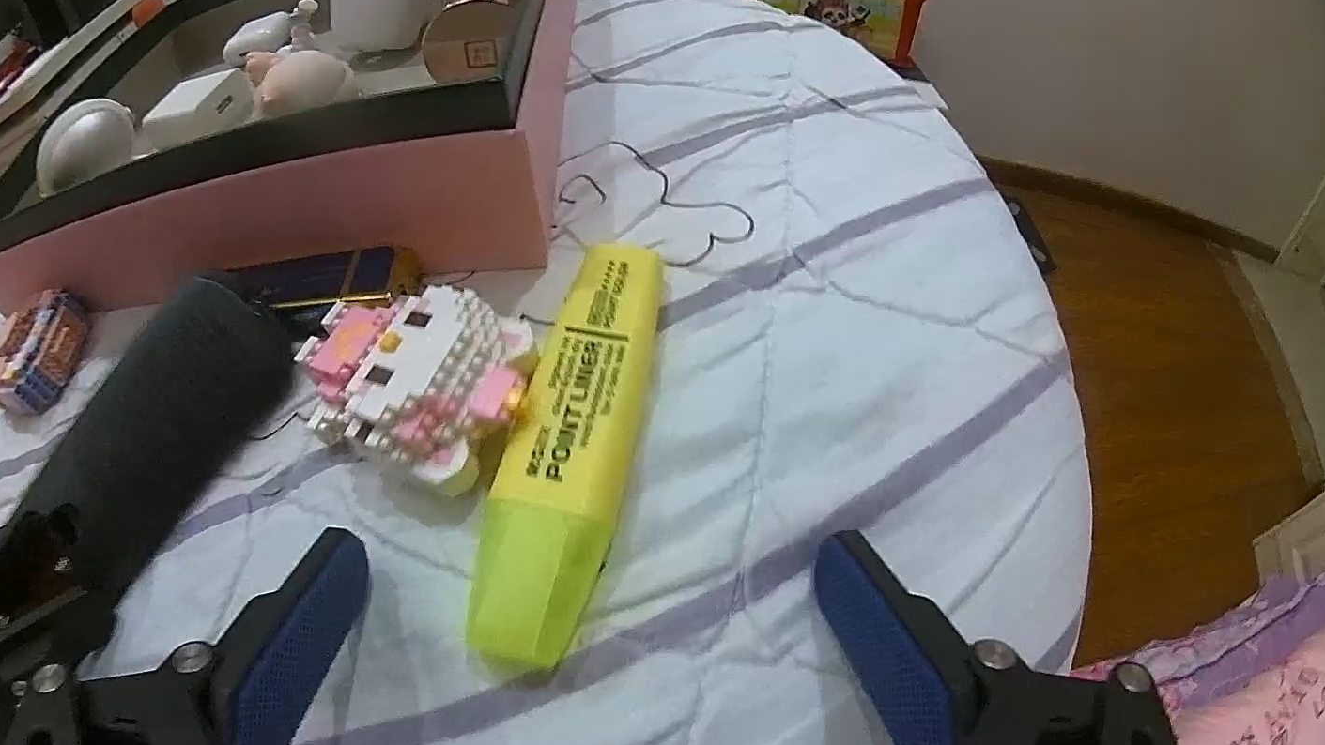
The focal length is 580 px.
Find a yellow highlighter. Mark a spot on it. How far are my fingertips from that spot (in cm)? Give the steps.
Where the fingertips would meet: pixel (593, 537), depth ~ 12.9 cm
Yellow highlighter: pixel (560, 481), depth ~ 11.2 cm
Forward = object depth - fingertip depth = 11.2 - 12.9 = -1.7 cm
Right of the fingertips ~ -0.7 cm
Down from the fingertips ~ -1.6 cm
Total distance = sqrt(forward**2 + right**2 + down**2) = sqrt((-1.7)**2 + (-0.7)**2 + (-1.6)**2) = 2.4 cm
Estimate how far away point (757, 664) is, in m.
0.100
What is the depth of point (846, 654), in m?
0.092
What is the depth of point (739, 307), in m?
0.147
